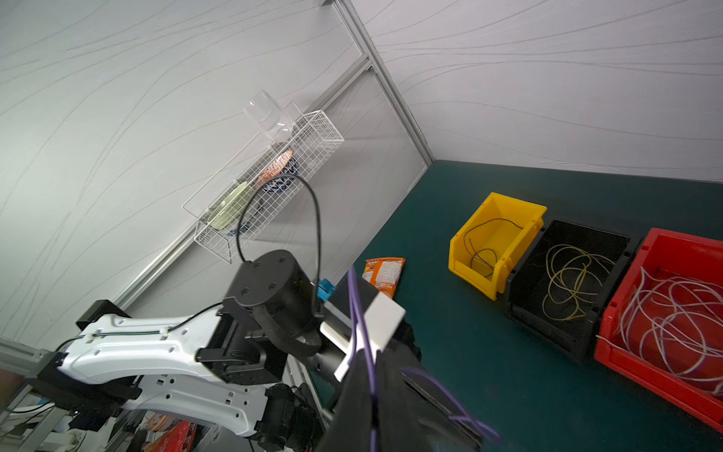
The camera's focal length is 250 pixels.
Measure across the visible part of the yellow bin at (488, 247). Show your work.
True size ≈ 18.8 cm
Opposite edges: (467, 281), (517, 199)
Apparent size = sqrt((517 - 467)^2 + (281 - 199)^2) = 96 px
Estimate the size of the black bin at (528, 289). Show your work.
True size ≈ 18.8 cm
Opposite edges: (539, 336), (588, 227)
Apparent size = sqrt((588 - 539)^2 + (336 - 227)^2) = 120 px
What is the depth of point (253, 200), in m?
0.539
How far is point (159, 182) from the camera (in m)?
0.574
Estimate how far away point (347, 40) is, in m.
0.709
